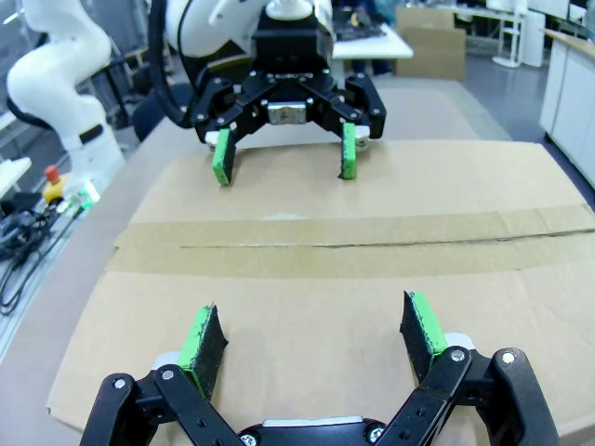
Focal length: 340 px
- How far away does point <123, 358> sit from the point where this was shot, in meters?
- ~0.139 meters.
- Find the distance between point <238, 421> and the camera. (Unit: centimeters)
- ~11.8 centimeters.
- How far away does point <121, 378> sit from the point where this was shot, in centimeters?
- ~8.7 centimeters.
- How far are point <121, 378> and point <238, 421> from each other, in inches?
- ~2.1 inches.
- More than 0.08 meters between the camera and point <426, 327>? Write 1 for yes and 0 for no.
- 1
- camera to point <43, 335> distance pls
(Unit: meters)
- ~0.283 meters.
